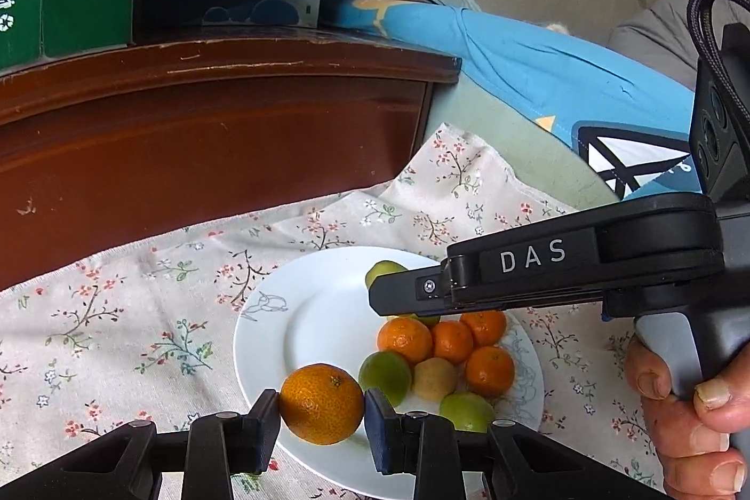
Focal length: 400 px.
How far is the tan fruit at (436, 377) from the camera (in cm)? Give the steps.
Physical size ~ 2.6 cm
Opposite edges: (434, 403), (438, 357)
Apparent size = sqrt((438 - 434)**2 + (403 - 357)**2) = 46 px
Distance = focal length * physical size / apparent size = 400 * 2.6 / 46 = 22.6 cm
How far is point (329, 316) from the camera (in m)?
0.272
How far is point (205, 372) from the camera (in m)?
0.230
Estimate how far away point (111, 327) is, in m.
0.241
